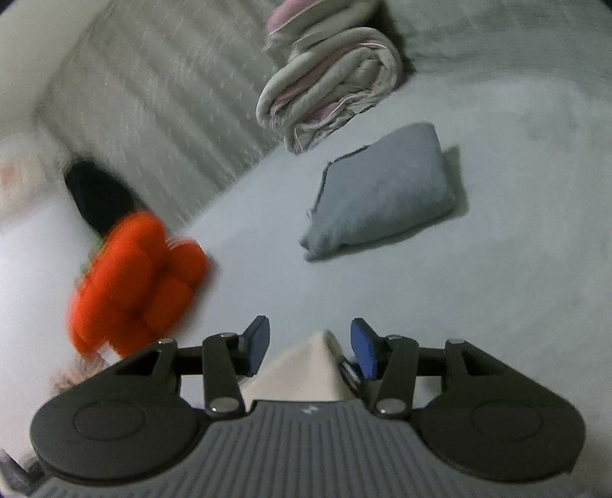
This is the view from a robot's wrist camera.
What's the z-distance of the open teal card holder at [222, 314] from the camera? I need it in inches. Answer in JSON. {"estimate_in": null}
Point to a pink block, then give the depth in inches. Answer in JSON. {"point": null, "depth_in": null}
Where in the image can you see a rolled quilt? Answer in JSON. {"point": [328, 84]}
